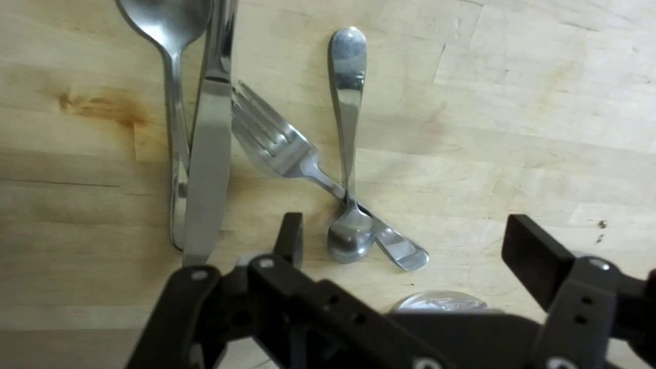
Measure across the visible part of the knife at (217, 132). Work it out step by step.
Physical span ≈ 2.0 cm
Endpoints: (193, 131), (231, 134)
Span in the image = √((231 − 193)² + (134 − 131)²) = 38 px
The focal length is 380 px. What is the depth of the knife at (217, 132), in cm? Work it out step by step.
Depth = focal length × physical span ÷ span in the image = 380 × 2.0 ÷ 38 = 20.0 cm
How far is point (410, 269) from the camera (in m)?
0.29
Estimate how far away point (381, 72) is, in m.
0.21
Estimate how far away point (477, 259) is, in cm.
30.9
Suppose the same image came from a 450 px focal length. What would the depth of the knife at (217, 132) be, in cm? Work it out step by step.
Depth = focal length × physical span ÷ span in the image = 450 × 2.0 ÷ 38 = 23.7 cm
